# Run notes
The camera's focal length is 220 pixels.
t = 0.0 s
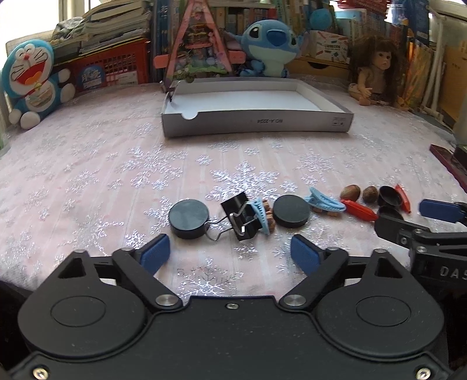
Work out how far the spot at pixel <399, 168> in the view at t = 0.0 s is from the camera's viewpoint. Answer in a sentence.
Relative to the camera, the spot at pixel <399, 168> in the view at t = 0.0 s sits at a depth of 25.8 cm.
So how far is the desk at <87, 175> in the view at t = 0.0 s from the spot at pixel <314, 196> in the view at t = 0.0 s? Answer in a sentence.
The estimated distance from the spot at pixel <314, 196> in the view at t = 0.0 s to the desk at <87, 175> in the view at t = 0.0 s is 25.1 cm.
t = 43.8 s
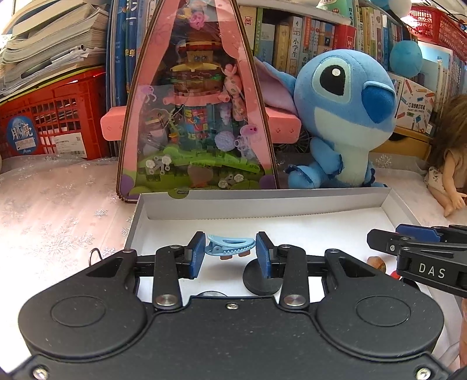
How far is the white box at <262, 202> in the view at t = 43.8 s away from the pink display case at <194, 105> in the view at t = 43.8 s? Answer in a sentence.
From the white box at <262, 202> in the view at t = 43.8 s to the pink display case at <194, 105> in the view at t = 43.8 s it is 11.5 cm.
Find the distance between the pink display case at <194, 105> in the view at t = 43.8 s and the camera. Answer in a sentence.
Seen from the camera, the pink display case at <194, 105> in the view at t = 43.8 s lies at a depth of 19.5 cm.
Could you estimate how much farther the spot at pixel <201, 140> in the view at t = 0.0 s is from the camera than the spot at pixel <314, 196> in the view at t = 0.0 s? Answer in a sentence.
Compared with the spot at pixel <314, 196> in the view at t = 0.0 s, the spot at pixel <201, 140> in the view at t = 0.0 s is farther from the lens by 9.4 cm.
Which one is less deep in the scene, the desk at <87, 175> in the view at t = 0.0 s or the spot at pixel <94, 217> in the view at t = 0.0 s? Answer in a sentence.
Weighing the desk at <87, 175> in the view at t = 0.0 s against the spot at pixel <94, 217> in the view at t = 0.0 s for camera distance, the nearer is the spot at pixel <94, 217> in the view at t = 0.0 s.
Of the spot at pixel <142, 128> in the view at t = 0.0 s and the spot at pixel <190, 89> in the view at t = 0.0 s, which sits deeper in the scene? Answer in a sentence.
Of the spot at pixel <142, 128> in the view at t = 0.0 s and the spot at pixel <190, 89> in the view at t = 0.0 s, the more distant from the viewpoint is the spot at pixel <190, 89> in the view at t = 0.0 s.
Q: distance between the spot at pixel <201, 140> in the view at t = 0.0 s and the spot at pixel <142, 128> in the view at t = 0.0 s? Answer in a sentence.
The 3D distance between the spot at pixel <201, 140> in the view at t = 0.0 s and the spot at pixel <142, 128> in the view at t = 0.0 s comes to 10.5 cm.
